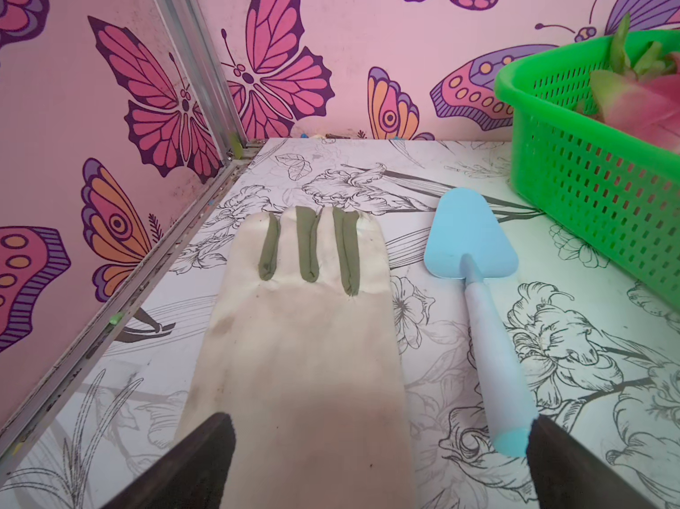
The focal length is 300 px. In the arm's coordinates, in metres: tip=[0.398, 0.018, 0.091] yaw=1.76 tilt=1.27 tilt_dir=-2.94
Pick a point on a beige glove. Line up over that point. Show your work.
Beige glove: pixel (298, 368)
Going straight down, the gripper lands at: (388, 491)
Gap right in the image: about -0.056 m
Gap up in the image: about 0.060 m
Image right, in the arm's axes = (cos(yaw), sin(yaw)) = (cos(1.76), sin(1.76)) = (-0.188, 0.982)
Image up, in the arm's axes = (-sin(yaw), cos(yaw)) = (-0.982, -0.188)
Move = gap right * image right + gap up * image up = -0.056 * (-0.188, 0.982) + 0.060 * (-0.982, -0.188) = (-0.048, -0.066) m
Target = tip + move = (0.398, 0.018) + (-0.048, -0.066) = (0.350, -0.048) m
Distance to move = sqrt((-0.048)^2 + (-0.066)^2) = 0.082 m
Lined up before moving (within 0.02 m)? 0.082 >= 0.02, so no
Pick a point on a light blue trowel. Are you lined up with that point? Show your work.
Light blue trowel: pixel (471, 253)
Going straight down, the gripper lands at: (388, 491)
Gap right in the image: about 0.071 m
Gap up in the image: about 0.149 m
Image right, in the arm's axes = (cos(yaw), sin(yaw)) = (cos(1.76), sin(1.76)) = (-0.188, 0.982)
Image up, in the arm's axes = (-sin(yaw), cos(yaw)) = (-0.982, -0.188)
Move = gap right * image right + gap up * image up = 0.071 * (-0.188, 0.982) + 0.149 * (-0.982, -0.188) = (-0.160, 0.042) m
Target = tip + move = (0.398, 0.018) + (-0.160, 0.042) = (0.238, 0.060) m
Distance to move = sqrt((-0.160)^2 + 0.042^2) = 0.165 m
Lined up (within 0.02 m)? 0.165 >= 0.02, so no
